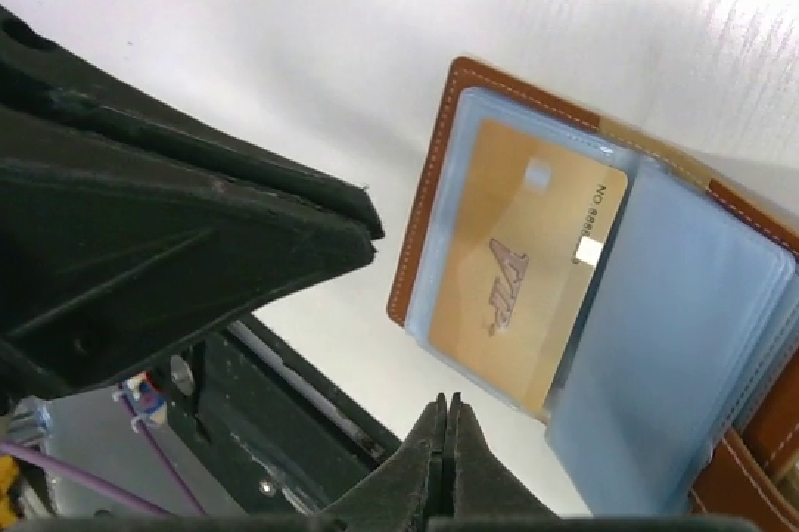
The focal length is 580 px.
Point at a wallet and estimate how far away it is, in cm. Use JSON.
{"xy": [583, 268], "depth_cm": 17.3}
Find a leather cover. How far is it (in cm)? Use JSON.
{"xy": [751, 479], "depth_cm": 12.0}
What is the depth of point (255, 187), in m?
0.132
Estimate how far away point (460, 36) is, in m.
0.191
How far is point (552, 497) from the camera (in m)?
0.223
